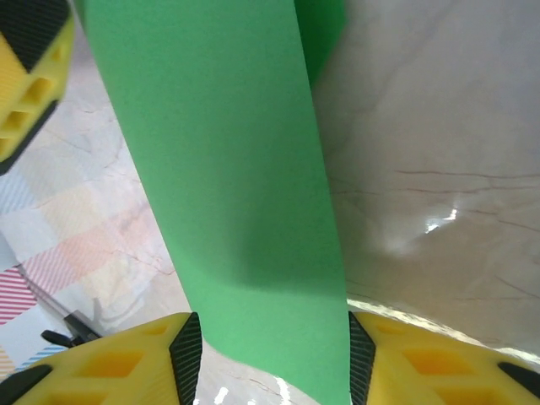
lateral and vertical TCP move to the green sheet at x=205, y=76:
0.019 m to the left; 0.064 m up.
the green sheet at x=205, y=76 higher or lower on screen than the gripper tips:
Higher.
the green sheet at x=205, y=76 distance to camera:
0.092 m.
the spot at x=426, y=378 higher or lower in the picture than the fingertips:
Lower.
